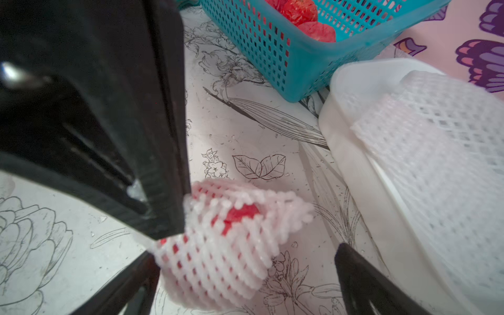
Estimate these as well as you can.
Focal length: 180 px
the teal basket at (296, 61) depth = 19.2 centimetres.
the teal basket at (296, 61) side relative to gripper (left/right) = Right.
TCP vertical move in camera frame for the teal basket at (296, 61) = Up.
